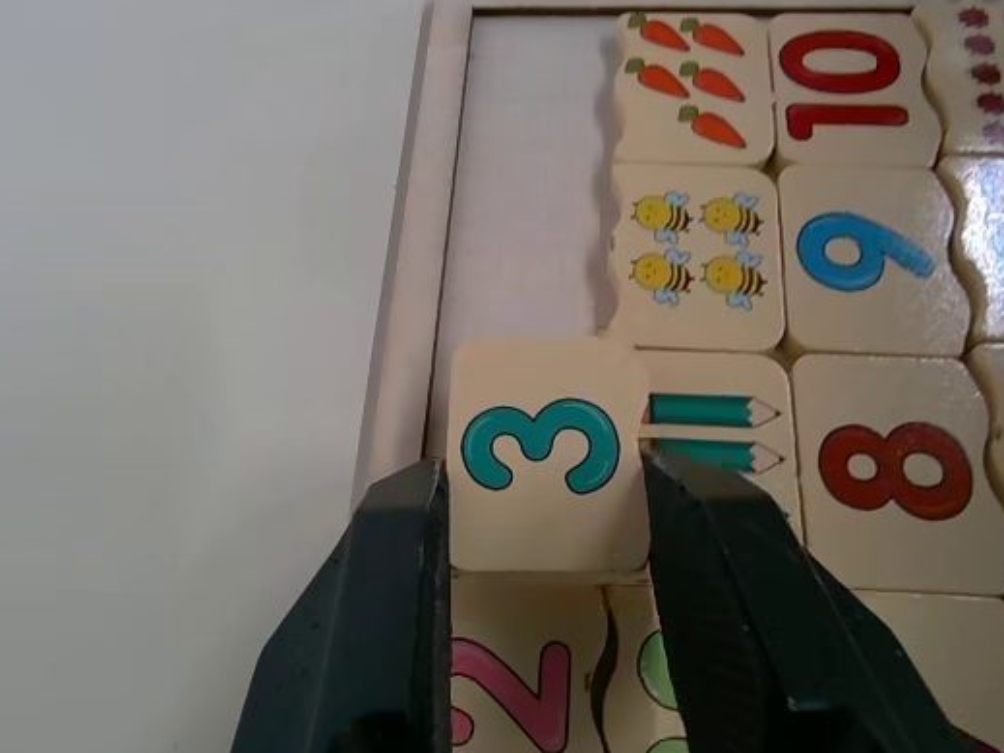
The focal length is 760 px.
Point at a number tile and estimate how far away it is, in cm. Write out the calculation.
Location: (850, 97)
Edges: (774, 90), (921, 90)
Apparent size = 921 − 774 = 147 px
Actual size ≈ 2.6 cm
Depth = focal length × actual size ÷ apparent size = 760 × 2.6 ÷ 147 = 13.4 cm
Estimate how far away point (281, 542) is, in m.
0.12
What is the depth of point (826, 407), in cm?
11.4
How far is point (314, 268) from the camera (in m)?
0.14
